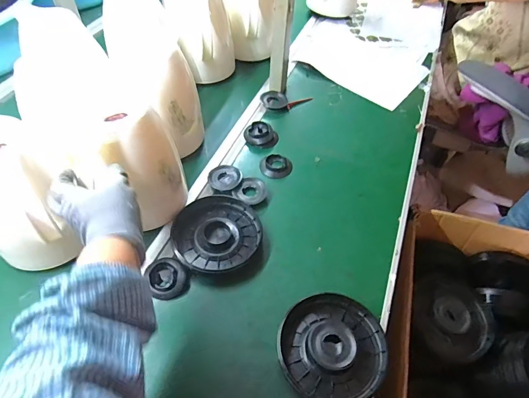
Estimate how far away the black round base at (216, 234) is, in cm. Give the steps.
Edge pixels: (170, 234), (262, 234)
True span ≈ 15.2 cm
Apparent span = 262 − 170 = 92 px
Focal length ≈ 360 px
Distance = focal length × true span ÷ apparent span = 360 × 15.2 ÷ 92 = 59.5 cm
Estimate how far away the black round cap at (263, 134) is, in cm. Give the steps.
Edge pixels: (243, 135), (278, 135)
True span ≈ 7.1 cm
Apparent span = 278 − 243 = 35 px
Distance = focal length × true span ÷ apparent span = 360 × 7.1 ÷ 35 = 73.0 cm
